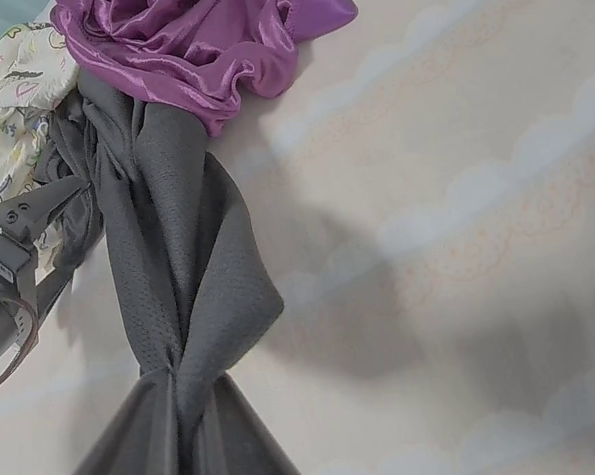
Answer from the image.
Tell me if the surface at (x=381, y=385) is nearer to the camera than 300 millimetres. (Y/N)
Y.

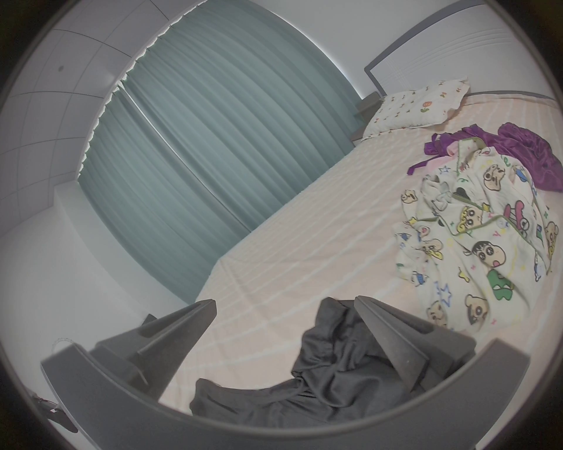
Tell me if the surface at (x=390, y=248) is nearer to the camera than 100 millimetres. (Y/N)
N.

